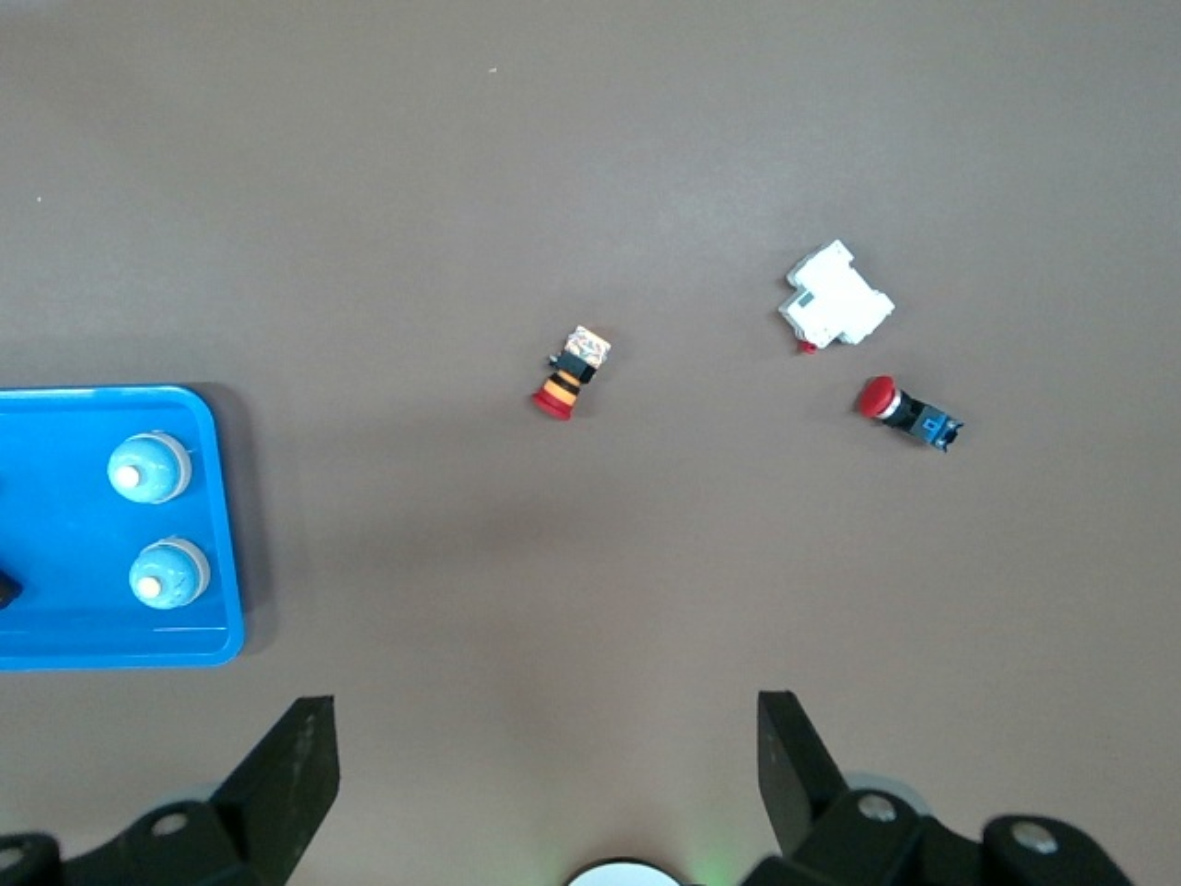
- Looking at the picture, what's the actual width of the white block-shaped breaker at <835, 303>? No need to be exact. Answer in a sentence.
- I'd put it at 7 centimeters.
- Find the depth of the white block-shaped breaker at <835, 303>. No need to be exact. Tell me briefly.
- Around 57 centimeters.
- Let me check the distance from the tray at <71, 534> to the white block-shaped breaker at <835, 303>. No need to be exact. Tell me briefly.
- About 72 centimeters, straight-line.
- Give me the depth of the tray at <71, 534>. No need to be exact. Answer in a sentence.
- That's 67 centimeters.
